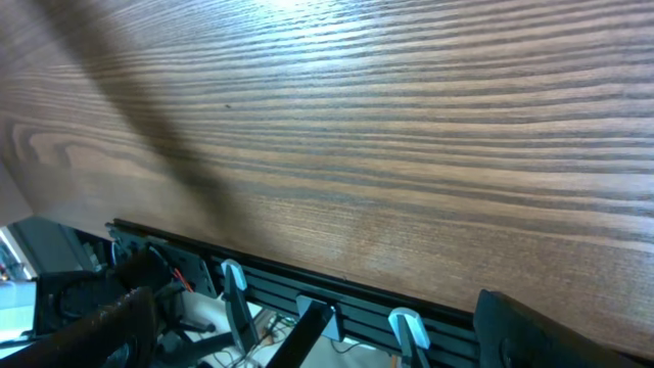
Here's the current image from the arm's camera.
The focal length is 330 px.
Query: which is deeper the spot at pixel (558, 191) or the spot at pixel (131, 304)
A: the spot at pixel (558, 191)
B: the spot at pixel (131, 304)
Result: A
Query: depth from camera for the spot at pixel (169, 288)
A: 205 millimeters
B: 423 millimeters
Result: B
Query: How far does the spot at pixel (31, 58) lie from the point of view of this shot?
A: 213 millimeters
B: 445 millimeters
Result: B
